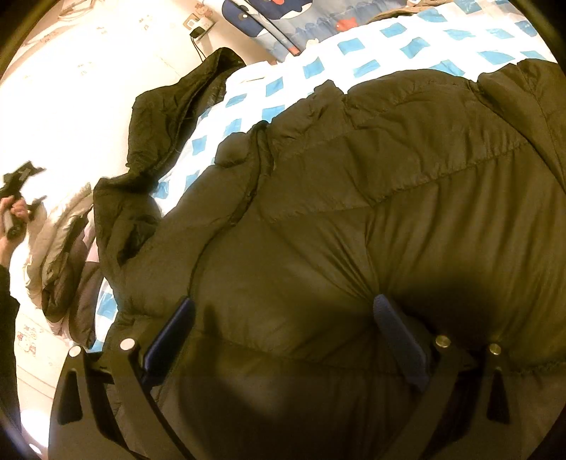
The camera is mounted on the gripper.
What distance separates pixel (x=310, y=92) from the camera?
Roughly 37.2 cm from the viewpoint.
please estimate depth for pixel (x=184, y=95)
Looks like 59.1 cm.
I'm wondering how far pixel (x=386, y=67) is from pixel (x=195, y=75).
69.0 cm
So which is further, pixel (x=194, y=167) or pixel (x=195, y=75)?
I'd go with pixel (x=195, y=75).
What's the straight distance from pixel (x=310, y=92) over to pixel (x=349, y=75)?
9.5 cm or so.
